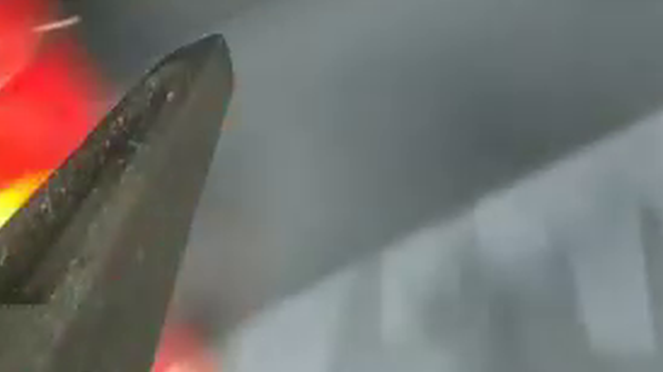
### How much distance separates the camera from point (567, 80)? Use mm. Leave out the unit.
343

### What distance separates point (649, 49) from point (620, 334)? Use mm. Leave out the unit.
132

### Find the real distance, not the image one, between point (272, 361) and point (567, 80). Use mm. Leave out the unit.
170

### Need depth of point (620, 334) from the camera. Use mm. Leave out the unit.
285

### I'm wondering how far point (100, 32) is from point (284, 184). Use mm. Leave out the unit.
126

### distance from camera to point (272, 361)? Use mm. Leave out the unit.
326

